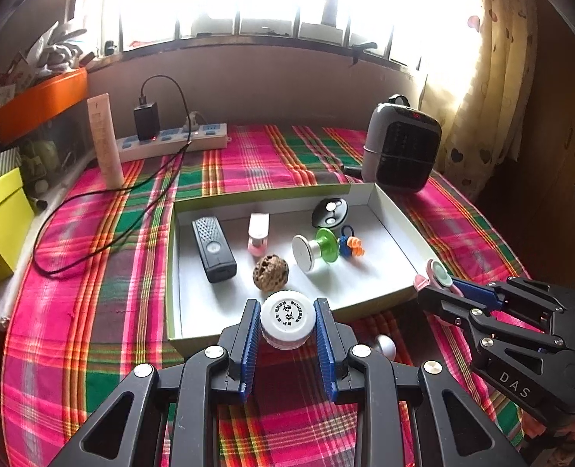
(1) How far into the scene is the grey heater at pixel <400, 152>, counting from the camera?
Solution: ~292 millimetres
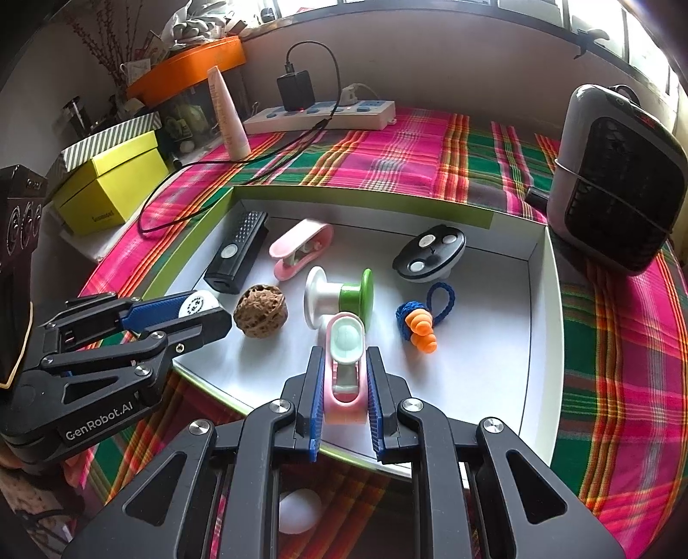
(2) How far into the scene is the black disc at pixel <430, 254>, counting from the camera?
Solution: ~144 millimetres
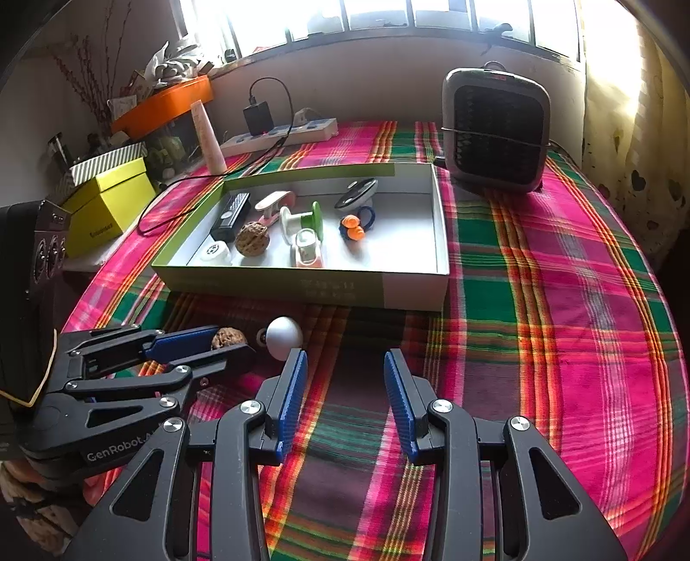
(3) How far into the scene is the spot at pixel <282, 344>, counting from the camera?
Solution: ~144 millimetres
